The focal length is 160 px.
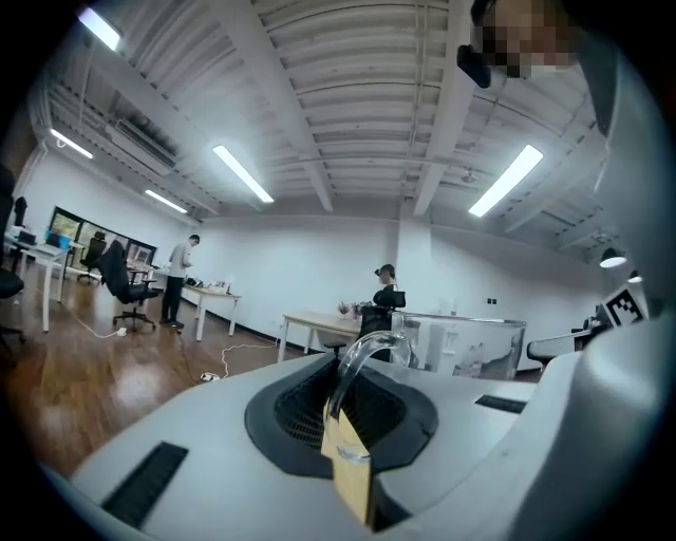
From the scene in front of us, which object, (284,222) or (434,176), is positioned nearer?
(434,176)

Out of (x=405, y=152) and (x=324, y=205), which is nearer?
(x=405, y=152)

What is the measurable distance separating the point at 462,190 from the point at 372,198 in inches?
61.05

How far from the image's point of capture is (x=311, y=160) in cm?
169.2

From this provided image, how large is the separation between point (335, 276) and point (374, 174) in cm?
179.2

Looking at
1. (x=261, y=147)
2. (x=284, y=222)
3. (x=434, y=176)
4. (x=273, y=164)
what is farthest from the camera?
(x=284, y=222)

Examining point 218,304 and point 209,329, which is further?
point 218,304

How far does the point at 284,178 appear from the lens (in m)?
2.609

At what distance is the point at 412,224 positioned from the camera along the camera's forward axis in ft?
8.195

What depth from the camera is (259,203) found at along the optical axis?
3.314 metres

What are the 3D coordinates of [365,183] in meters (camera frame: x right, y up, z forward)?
(0.475, 1.445, 2.454)

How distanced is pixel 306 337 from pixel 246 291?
66.54 inches

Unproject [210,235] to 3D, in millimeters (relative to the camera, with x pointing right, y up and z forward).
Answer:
(-3615, 1008, 3849)

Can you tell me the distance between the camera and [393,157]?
1434 millimetres

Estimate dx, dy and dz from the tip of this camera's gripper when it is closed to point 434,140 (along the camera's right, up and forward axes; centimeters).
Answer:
(101.8, 143.0, 115.2)

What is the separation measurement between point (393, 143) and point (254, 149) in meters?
2.020

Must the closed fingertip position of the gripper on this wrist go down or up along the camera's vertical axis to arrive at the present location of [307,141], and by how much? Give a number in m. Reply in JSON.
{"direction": "up", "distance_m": 1.600}

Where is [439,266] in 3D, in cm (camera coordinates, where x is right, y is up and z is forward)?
(172.6, 5.9, 243.8)

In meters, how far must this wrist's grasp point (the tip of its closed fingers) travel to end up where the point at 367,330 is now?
1.496

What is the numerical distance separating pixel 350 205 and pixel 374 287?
5.259 feet

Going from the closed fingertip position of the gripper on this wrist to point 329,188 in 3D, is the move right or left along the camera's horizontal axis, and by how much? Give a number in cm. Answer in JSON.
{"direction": "left", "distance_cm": 14.9}

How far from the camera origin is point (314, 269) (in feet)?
9.661

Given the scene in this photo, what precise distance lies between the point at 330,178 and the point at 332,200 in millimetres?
469

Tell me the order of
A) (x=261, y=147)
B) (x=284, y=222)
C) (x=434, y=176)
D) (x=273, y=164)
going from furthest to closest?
(x=284, y=222) > (x=273, y=164) > (x=261, y=147) > (x=434, y=176)

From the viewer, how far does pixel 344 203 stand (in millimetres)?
2952

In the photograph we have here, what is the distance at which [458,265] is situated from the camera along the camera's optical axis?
2.366m

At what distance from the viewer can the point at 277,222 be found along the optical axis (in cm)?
334.7
